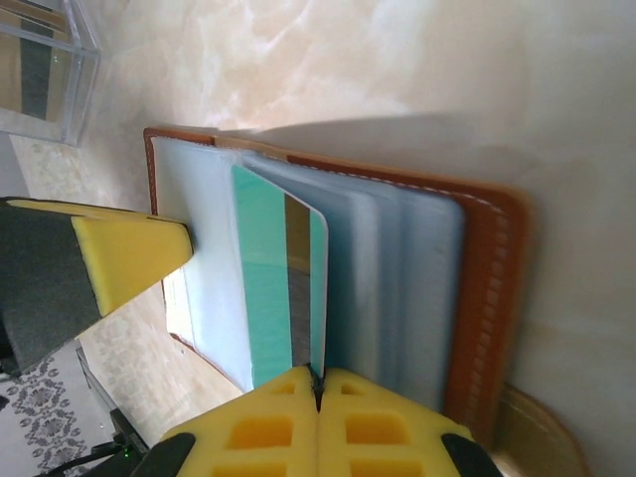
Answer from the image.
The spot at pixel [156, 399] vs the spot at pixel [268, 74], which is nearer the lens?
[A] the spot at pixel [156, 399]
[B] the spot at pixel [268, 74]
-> B
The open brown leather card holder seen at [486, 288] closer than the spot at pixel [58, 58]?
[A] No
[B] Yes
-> B
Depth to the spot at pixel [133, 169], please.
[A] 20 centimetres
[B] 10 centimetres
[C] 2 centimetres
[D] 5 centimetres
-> A
